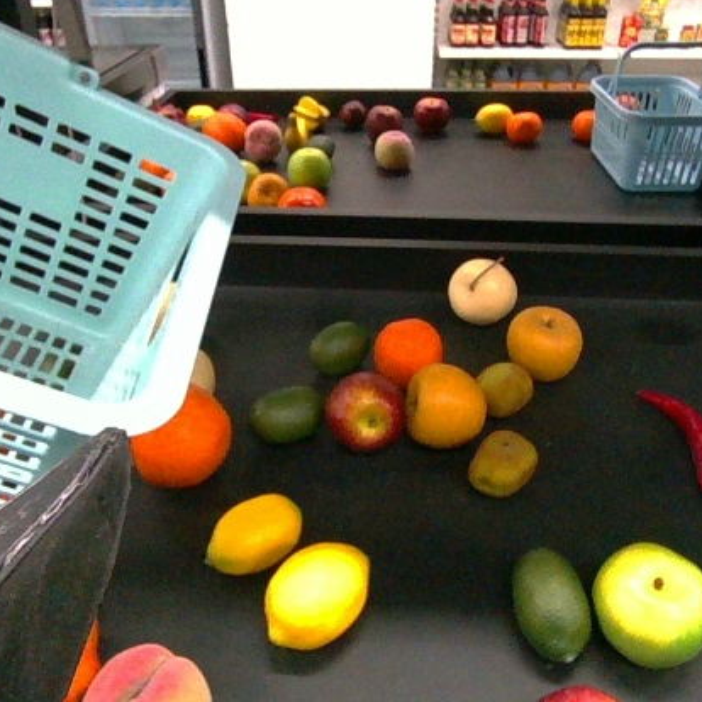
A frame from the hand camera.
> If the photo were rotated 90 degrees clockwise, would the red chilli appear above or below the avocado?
Below.
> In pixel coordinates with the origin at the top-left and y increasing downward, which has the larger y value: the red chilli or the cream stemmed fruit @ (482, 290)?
The red chilli.
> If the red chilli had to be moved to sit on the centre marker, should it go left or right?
Left.
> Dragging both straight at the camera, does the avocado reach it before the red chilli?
Yes.
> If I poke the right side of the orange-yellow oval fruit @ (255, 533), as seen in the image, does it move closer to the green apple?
No.
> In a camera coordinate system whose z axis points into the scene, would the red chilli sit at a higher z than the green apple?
Yes.
